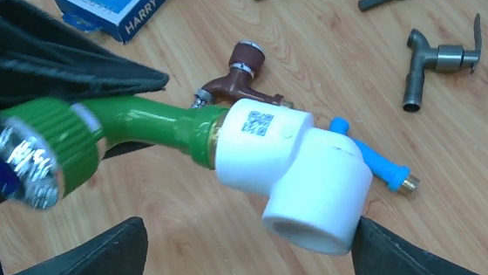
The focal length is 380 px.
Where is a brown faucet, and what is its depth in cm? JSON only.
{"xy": [239, 72], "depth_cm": 42.0}
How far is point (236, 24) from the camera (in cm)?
47.8
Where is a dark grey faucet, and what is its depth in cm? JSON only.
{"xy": [439, 58], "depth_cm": 41.4}
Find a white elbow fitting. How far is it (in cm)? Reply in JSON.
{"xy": [294, 172], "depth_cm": 13.5}
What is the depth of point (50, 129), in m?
0.14
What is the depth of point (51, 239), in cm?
38.8
